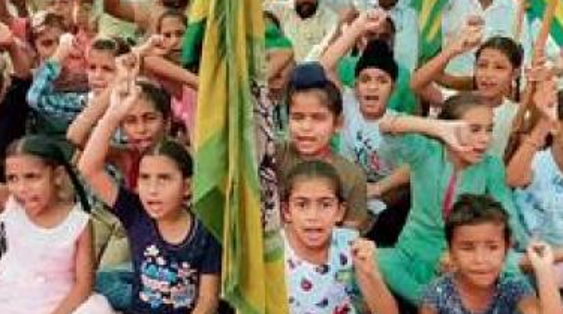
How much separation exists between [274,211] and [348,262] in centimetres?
48

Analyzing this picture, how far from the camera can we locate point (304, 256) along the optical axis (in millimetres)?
2949

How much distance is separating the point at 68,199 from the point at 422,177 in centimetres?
153

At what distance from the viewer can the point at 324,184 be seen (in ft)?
9.26

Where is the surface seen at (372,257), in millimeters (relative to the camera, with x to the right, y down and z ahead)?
(292, 327, 2611)

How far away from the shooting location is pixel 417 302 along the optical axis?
346 centimetres

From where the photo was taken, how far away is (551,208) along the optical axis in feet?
11.5

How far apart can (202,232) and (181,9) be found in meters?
2.74

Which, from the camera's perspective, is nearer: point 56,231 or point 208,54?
point 208,54

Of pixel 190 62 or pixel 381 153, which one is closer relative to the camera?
pixel 190 62

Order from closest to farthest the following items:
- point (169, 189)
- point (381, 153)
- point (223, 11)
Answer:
point (223, 11) < point (169, 189) < point (381, 153)

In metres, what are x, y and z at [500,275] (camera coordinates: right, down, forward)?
(0.80, 0.43, 2.94)

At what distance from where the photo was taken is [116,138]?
418 centimetres

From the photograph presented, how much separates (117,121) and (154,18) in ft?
7.51

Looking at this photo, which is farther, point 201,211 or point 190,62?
point 190,62

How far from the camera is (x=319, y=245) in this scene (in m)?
2.94

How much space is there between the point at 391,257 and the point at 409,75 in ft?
4.64

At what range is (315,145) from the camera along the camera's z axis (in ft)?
11.4

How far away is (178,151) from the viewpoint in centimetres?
314

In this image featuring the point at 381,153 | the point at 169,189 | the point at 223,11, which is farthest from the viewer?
the point at 381,153

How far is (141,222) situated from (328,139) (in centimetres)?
91

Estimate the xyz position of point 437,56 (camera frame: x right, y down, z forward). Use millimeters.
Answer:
(803, -517, 4218)

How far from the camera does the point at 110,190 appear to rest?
3.23m
